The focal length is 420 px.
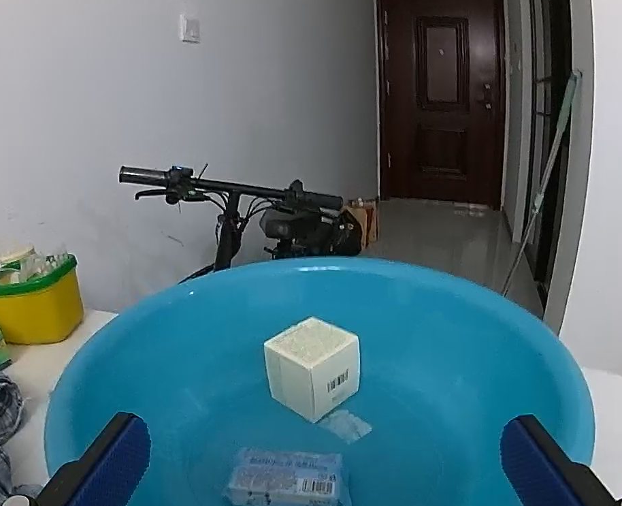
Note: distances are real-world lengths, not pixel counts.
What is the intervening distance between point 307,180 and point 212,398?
6.747 feet

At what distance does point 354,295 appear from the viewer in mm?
399

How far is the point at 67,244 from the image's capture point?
87.2 cm

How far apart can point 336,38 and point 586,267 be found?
217.2 cm

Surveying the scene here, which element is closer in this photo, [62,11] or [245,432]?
[245,432]

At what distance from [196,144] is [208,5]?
1.696ft

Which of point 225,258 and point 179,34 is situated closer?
point 225,258

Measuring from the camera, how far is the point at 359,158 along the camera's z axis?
3394 mm

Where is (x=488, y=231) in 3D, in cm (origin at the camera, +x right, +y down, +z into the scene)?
(148.7, -20.6, 329.5)

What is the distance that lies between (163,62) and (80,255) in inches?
24.37

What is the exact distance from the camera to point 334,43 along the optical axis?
2539 millimetres

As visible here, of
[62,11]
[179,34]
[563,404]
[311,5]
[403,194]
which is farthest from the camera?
[403,194]

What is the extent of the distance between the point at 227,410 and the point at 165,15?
1197 mm

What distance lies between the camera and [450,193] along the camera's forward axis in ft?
12.96

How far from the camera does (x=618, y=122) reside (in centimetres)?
103.4

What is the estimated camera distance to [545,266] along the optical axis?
2269mm

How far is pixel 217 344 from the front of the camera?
1.230ft

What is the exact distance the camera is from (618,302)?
120.9 cm

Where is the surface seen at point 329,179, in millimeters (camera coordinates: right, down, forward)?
(121, -483, 2720)

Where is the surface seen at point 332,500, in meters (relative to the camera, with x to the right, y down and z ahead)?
(0.013, 0.154, 0.230)

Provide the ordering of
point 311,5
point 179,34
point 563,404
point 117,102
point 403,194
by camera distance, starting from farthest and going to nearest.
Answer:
1. point 403,194
2. point 311,5
3. point 179,34
4. point 117,102
5. point 563,404

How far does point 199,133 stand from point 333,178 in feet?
5.06

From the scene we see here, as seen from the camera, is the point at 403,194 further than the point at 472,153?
Yes
